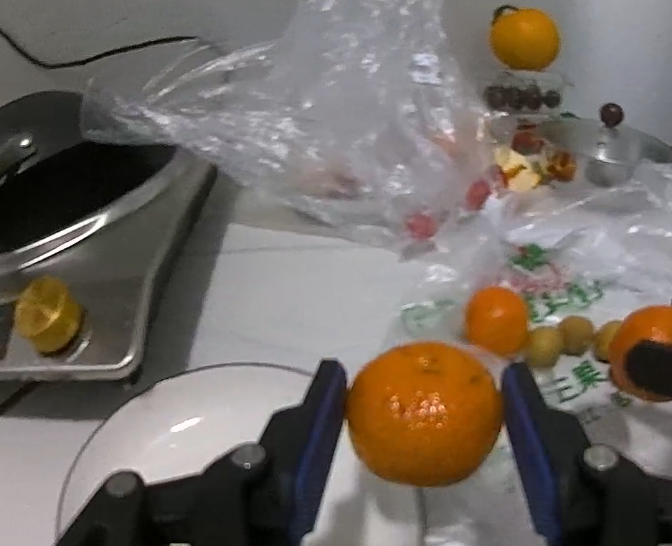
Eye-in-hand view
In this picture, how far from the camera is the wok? ~26.9 centimetres.
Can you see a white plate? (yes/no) Yes.
